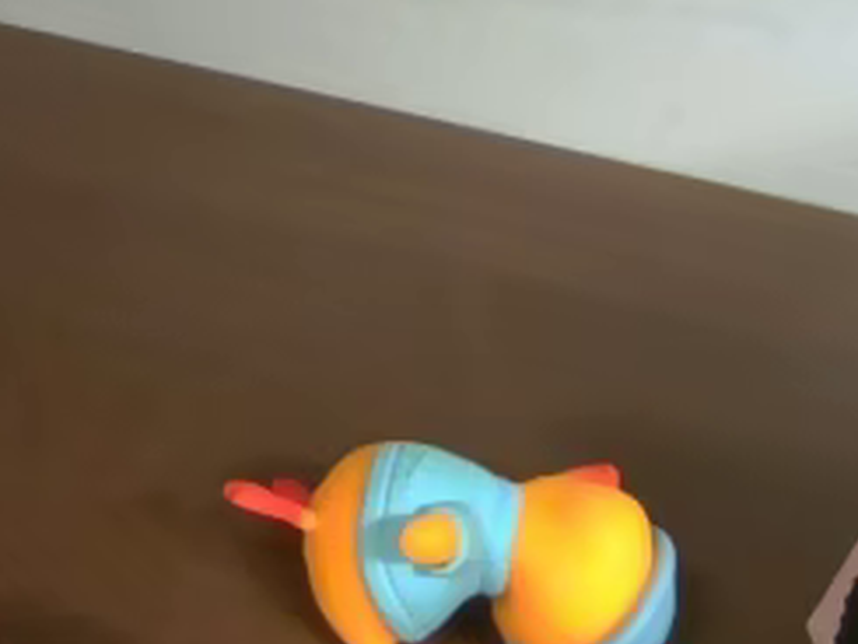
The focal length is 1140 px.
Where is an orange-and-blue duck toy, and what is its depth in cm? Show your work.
Pixel: (429, 533)
Opposite edges: (307, 543), (672, 585)
Span in pixels = sqrt((672 - 307)^2 + (585 - 543)^2) = 367 px
Physical span: about 9.6 cm
Depth = focal length * physical span / span in pixels = 1140 * 9.6 / 367 = 29.8 cm
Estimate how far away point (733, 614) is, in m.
0.344
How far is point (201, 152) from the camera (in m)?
0.541
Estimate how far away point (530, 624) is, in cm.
29.3
